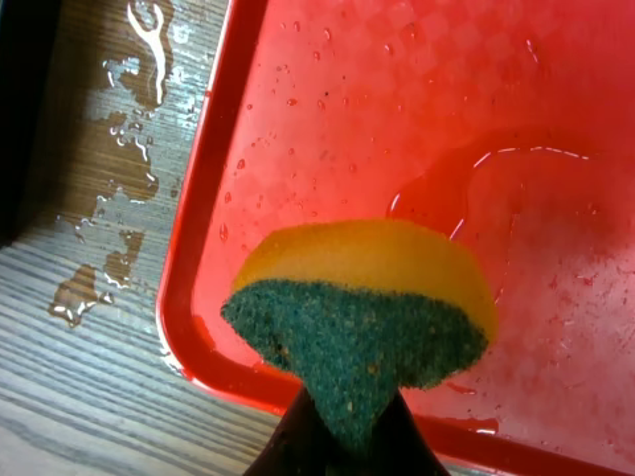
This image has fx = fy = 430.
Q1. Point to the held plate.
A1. The camera can't see the held plate from here.

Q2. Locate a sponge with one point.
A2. (364,311)

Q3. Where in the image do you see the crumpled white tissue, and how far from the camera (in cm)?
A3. I don't see the crumpled white tissue anywhere in the frame.

